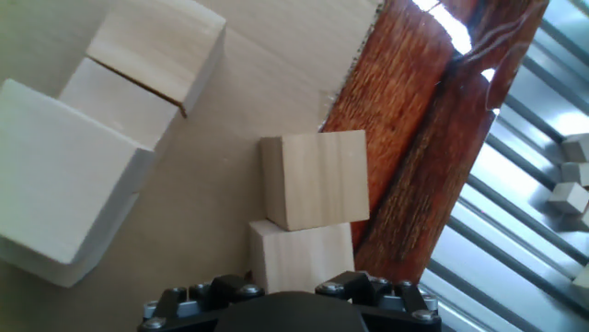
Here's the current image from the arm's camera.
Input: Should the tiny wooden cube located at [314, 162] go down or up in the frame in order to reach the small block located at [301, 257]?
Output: down
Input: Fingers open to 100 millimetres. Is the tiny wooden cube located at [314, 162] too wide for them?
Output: no
